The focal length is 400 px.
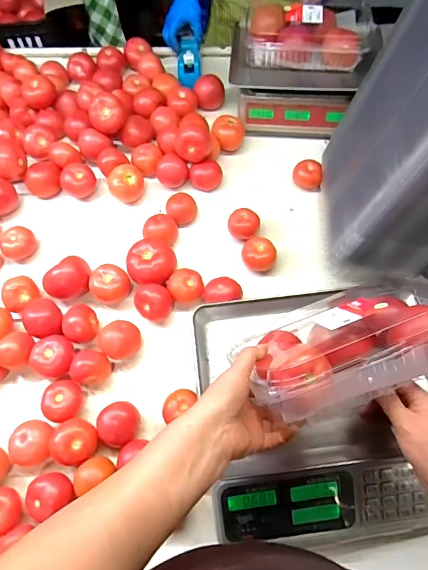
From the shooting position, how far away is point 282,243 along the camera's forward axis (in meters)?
0.809

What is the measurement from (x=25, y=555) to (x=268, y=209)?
2.309ft

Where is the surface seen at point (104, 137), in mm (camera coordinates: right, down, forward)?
(-235, -314, 856)

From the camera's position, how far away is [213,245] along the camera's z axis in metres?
0.820

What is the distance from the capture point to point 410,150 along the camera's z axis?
0.496m

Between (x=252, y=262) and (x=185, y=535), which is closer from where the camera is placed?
(x=185, y=535)

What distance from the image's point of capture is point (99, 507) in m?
0.321

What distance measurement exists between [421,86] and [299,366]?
37.5 cm

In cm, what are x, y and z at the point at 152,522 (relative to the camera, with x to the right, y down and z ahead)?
(-5.1, 19.6, 33.1)

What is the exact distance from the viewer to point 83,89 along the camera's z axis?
92.0 cm

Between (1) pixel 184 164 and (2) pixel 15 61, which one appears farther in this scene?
(2) pixel 15 61

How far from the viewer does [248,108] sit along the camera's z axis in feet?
2.909

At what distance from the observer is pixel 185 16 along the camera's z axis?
0.982 m

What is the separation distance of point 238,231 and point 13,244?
435 millimetres

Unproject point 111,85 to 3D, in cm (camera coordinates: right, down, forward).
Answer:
(-24.5, -47.8, 96.2)

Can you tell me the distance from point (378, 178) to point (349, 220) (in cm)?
8.8

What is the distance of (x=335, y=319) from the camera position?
48.3 cm

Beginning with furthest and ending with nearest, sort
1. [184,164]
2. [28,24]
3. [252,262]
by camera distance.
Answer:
1. [28,24]
2. [184,164]
3. [252,262]

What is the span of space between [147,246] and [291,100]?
467 mm

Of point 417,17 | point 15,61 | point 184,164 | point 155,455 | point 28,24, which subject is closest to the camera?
point 155,455

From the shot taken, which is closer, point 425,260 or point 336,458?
point 336,458

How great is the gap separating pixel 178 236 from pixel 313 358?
1.552ft

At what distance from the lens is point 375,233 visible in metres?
0.609
